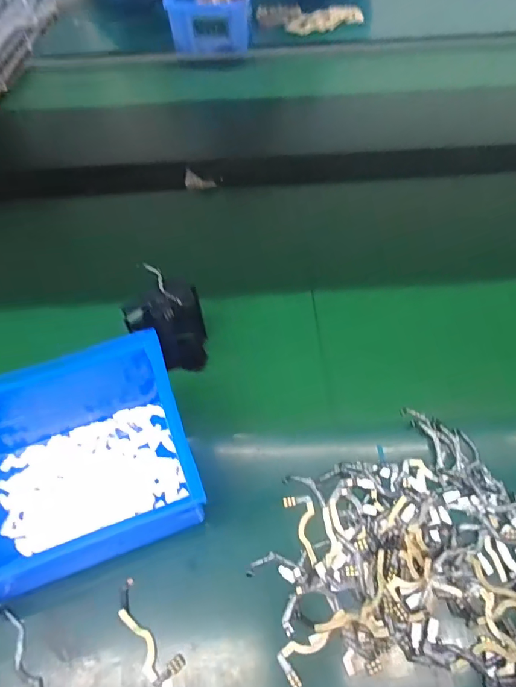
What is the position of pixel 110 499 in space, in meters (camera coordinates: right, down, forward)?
(-0.091, 0.097, 0.277)

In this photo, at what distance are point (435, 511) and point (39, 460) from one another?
0.252 m

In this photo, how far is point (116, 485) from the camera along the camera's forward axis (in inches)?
11.03

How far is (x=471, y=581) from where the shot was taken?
0.244 m

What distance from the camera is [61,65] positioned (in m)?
0.682

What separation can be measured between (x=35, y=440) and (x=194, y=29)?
2.056 ft

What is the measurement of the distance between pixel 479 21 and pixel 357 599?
3.976 ft

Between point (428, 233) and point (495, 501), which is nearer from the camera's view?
point (495, 501)

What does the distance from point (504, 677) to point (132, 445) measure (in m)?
0.244

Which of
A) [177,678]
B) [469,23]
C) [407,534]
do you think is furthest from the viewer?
[469,23]

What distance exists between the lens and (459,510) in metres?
0.266

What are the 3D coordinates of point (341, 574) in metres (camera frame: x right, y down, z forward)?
(0.047, 0.130, 0.247)

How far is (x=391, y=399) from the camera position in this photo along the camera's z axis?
403 mm

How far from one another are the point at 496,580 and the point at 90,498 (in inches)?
9.64

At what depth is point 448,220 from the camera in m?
0.519

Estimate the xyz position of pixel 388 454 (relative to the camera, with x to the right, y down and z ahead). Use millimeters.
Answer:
(85, 72, 286)

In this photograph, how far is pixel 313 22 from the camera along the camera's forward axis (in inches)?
28.14

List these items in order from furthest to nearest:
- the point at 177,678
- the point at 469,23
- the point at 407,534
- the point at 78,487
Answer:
the point at 469,23 > the point at 78,487 > the point at 407,534 > the point at 177,678

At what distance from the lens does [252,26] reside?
0.732 meters

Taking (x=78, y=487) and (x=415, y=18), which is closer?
(x=78, y=487)

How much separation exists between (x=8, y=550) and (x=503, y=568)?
0.931ft

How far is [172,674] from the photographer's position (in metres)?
0.230
